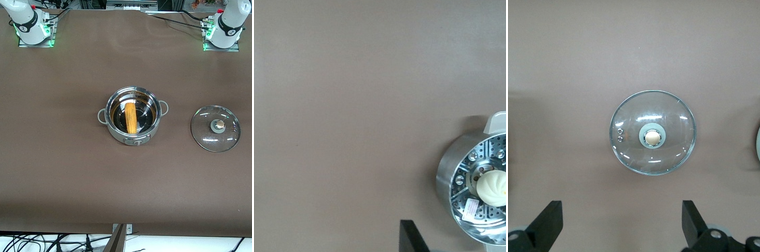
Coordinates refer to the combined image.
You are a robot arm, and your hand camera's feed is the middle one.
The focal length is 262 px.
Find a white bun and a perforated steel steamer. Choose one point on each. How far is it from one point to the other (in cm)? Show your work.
White bun: pixel (497, 187), depth: about 54.8 cm
Perforated steel steamer: pixel (449, 190), depth: about 52.4 cm
Difference across the image: about 11.4 cm
Depth difference = 54.8 - 52.4 = 2.4 cm
Straight-line distance = sqrt(difference across the image^2 + depth difference^2) = sqrt(11.4^2 + 2.4^2) = 11.6 cm
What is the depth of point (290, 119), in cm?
56.6
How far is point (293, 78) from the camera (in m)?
0.552
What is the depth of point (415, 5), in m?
0.531
